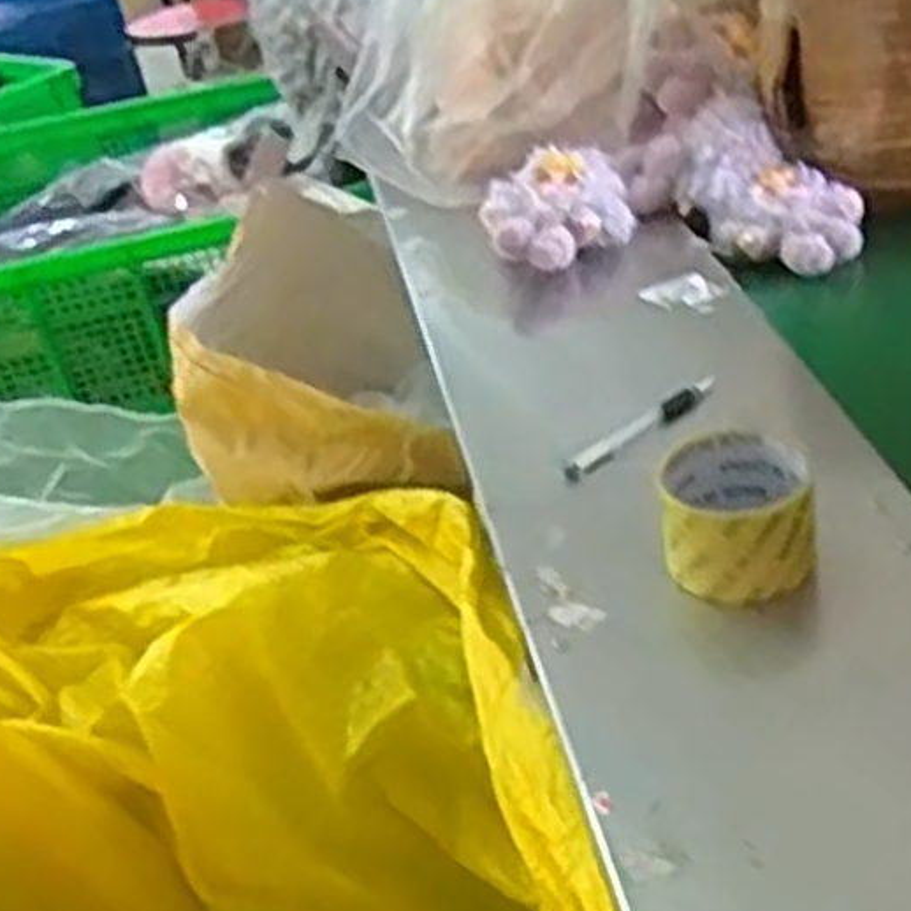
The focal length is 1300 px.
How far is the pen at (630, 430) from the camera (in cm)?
84.4
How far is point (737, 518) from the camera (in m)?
0.690
